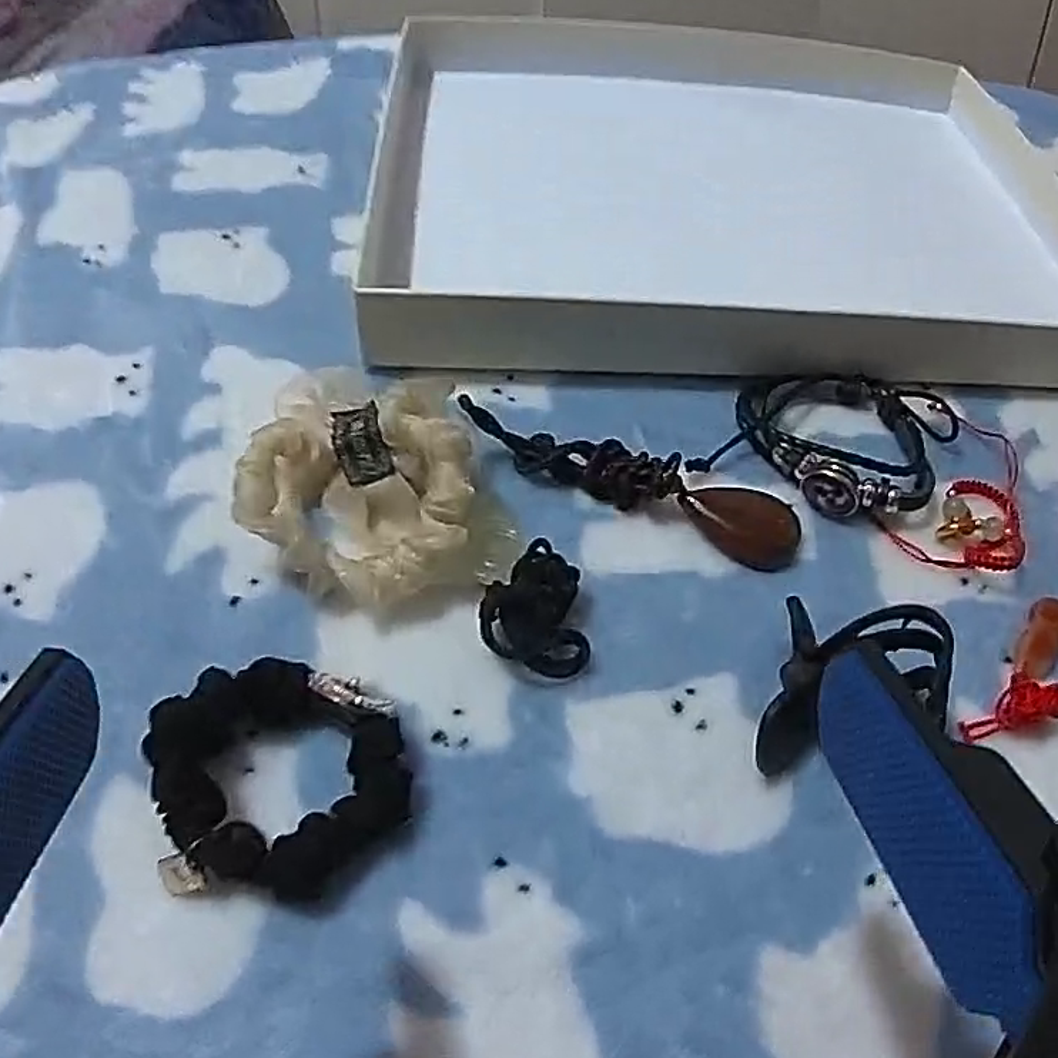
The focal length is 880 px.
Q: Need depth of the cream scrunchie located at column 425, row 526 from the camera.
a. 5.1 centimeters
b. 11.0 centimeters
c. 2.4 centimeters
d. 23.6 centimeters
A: d
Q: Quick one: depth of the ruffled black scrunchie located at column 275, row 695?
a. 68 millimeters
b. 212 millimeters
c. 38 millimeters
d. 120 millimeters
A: b
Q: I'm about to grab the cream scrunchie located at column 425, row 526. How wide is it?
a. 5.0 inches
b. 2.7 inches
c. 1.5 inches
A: b
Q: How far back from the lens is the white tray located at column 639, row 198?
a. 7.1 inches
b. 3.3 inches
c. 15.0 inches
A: c
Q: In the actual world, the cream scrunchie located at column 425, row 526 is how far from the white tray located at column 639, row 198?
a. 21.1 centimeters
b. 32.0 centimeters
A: a
